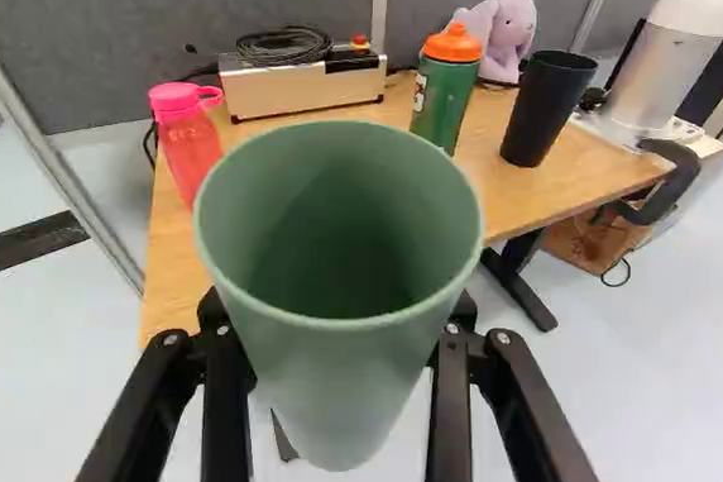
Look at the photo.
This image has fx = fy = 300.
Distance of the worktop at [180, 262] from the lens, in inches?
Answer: 14.5 in
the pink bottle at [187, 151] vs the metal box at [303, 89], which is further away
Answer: the metal box
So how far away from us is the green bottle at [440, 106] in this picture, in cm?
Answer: 40.2 cm
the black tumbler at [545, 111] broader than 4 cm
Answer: yes
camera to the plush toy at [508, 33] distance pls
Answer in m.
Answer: 0.710 m
